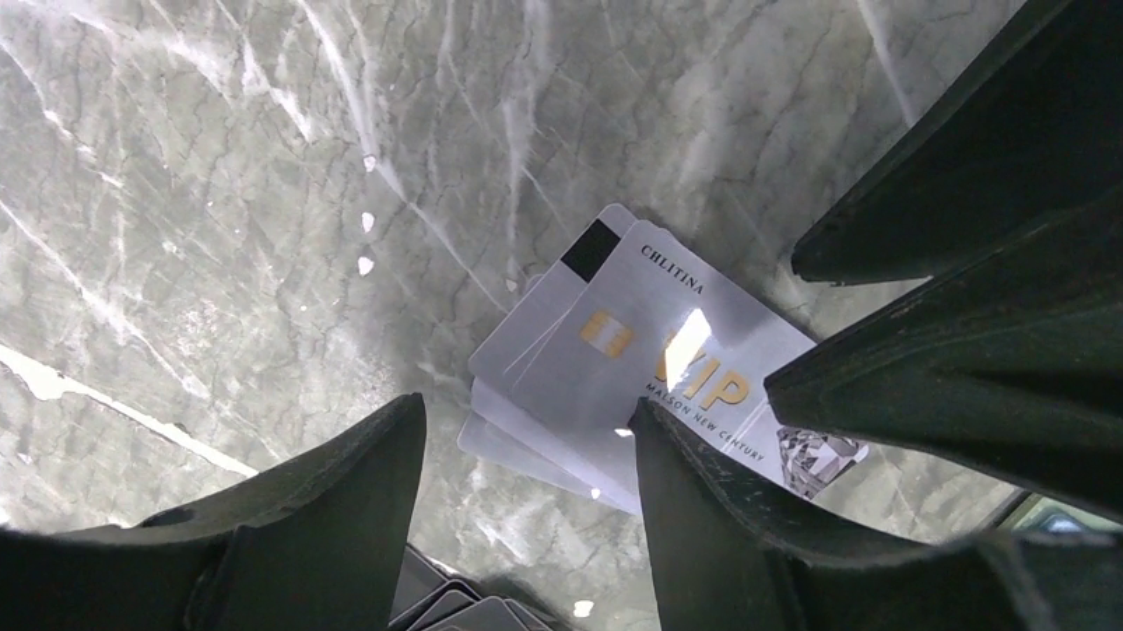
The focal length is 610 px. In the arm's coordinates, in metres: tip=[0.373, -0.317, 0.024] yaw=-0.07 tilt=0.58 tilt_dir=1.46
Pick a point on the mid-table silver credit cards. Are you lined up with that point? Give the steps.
Mid-table silver credit cards: at (634, 350)
Spot straight below the gripper: (529, 407)
Gap right in the picture ≈ 0.026 m
Gap up in the picture ≈ 0.016 m
Picture right, in the arm's axes = (cos(yaw), sin(yaw)) = (cos(-0.07), sin(-0.07)) = (0.998, -0.070)
Picture up, in the arm's axes = (-sin(yaw), cos(yaw)) = (0.070, 0.998)
Move = gap right · picture right + gap up · picture up = 0.026 · (0.998, -0.070) + 0.016 · (0.070, 0.998) = (0.027, 0.014) m
New position = tip + move = (0.373, -0.317) + (0.027, 0.014) = (0.400, -0.303) m
Length of the move = √(0.027² + 0.014²) = 0.030 m
Lined up (within 0.02 m)? 0.030 ≥ 0.02, so no
